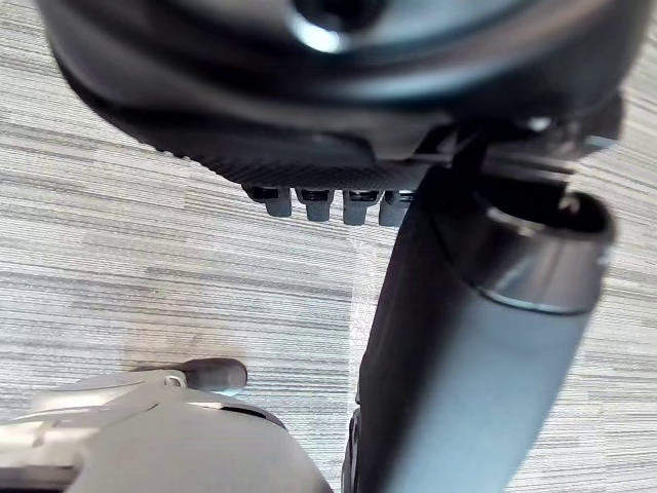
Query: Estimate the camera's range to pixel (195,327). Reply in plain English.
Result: The photo places pixel (195,327) at a depth of 499 mm.
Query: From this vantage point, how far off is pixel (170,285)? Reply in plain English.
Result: Measured from the camera, pixel (170,285) is 498 mm away.
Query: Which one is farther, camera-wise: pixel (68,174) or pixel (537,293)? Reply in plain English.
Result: In this photo, of pixel (68,174) and pixel (537,293), the more distant one is pixel (68,174).
